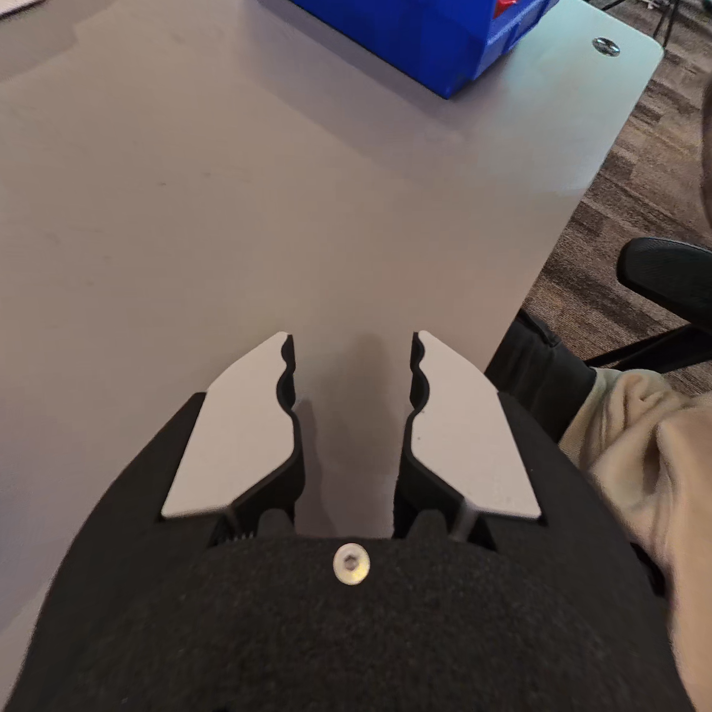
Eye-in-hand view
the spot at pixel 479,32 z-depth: 23 centimeters.
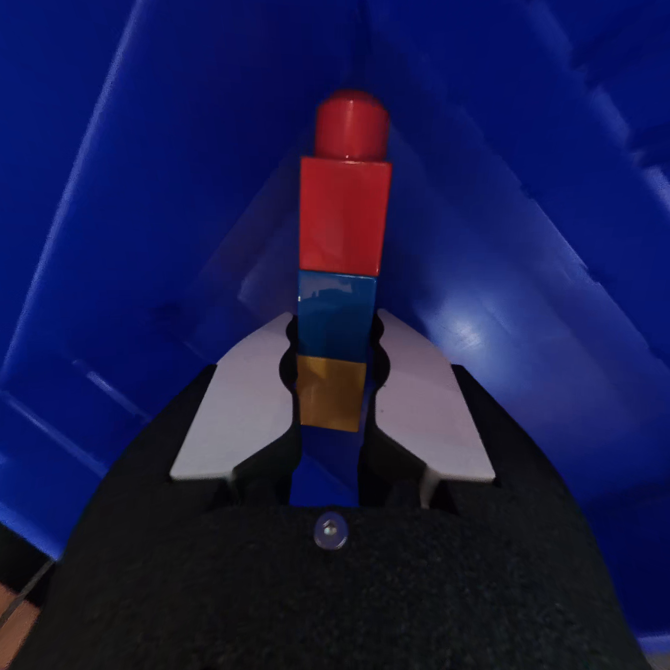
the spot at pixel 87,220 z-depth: 8 centimeters.
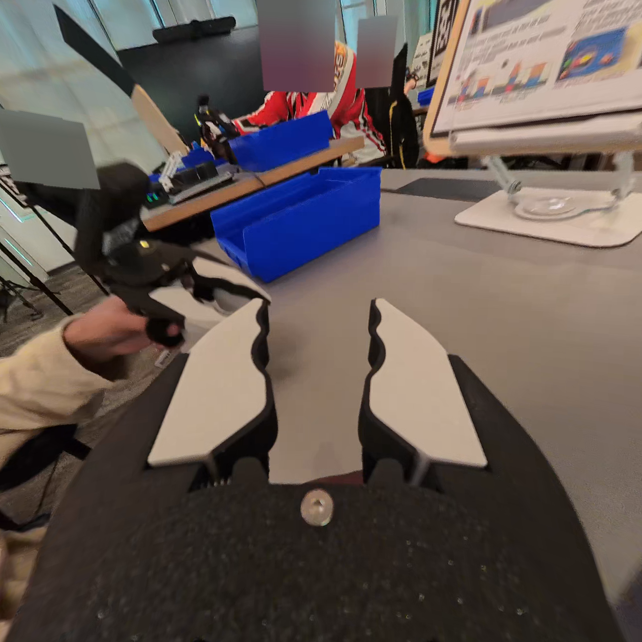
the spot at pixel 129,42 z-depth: 348 centimeters.
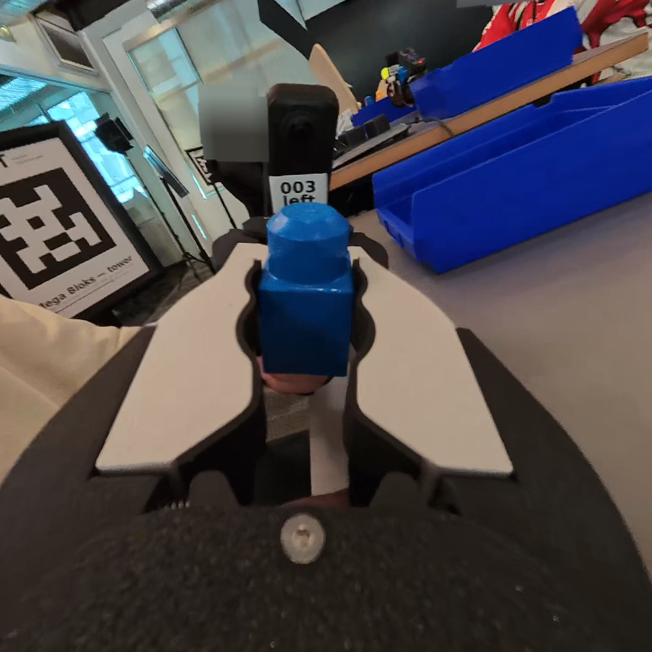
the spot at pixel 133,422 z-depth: 7 centimeters.
